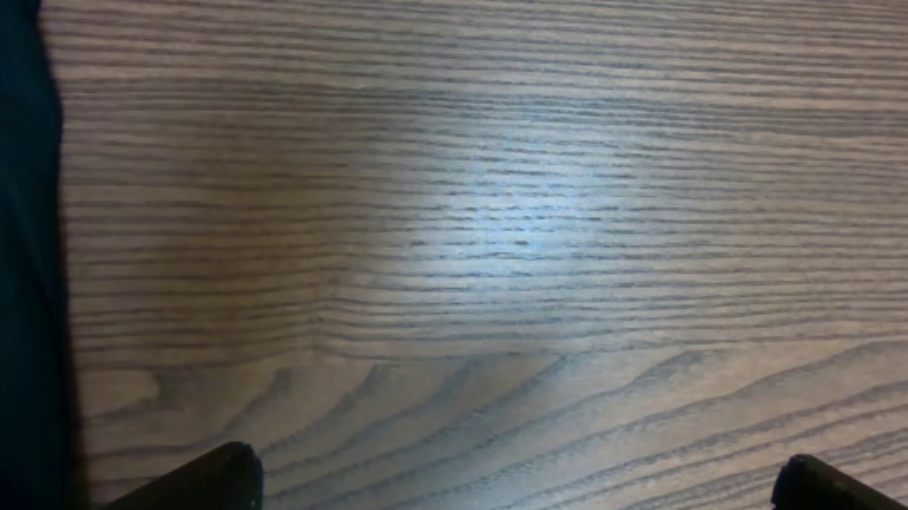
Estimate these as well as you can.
The lateral offset of the large black garment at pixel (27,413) from the gripper fingertips is 0.14 metres left.
In this image, the depth of the large black garment is roughly 0.15 metres.
